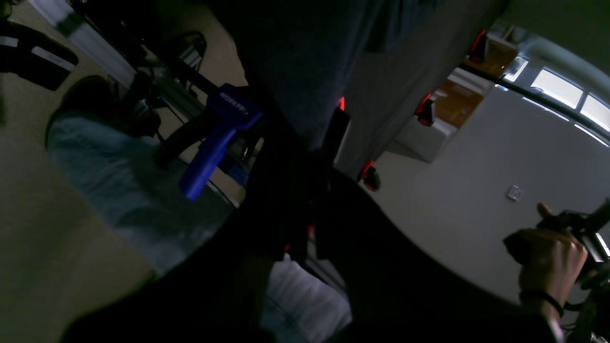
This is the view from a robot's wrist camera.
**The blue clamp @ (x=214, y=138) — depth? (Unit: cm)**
24.2 cm.

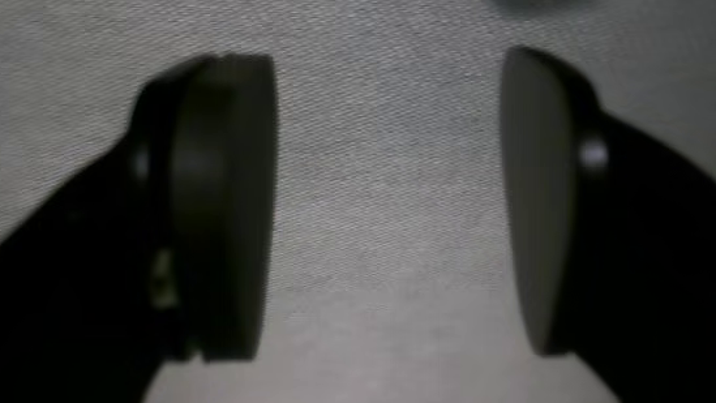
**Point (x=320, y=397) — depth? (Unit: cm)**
164.4 cm.

